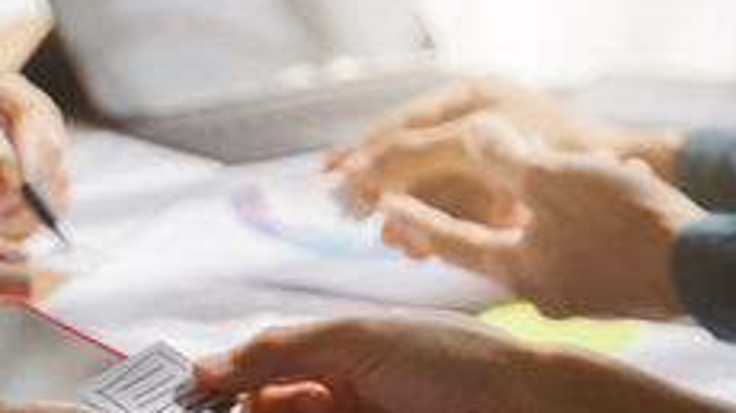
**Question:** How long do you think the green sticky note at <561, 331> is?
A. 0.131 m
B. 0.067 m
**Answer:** B

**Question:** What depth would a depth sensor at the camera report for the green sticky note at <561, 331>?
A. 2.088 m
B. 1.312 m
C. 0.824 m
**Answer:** C

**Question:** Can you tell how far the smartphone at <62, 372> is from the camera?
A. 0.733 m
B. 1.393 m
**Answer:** A

